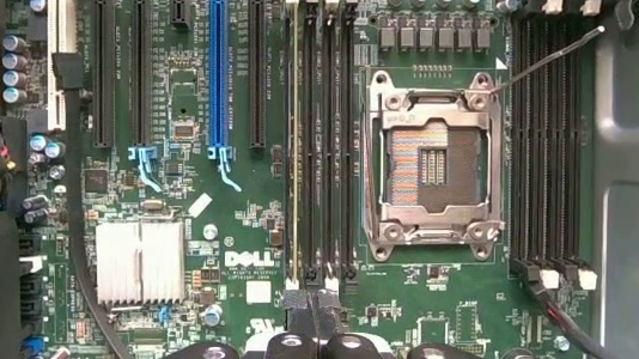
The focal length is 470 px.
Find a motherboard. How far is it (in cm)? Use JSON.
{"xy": [298, 127], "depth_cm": 25.3}
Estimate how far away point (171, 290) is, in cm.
24.6
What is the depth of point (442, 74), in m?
0.257
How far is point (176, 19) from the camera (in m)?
0.244
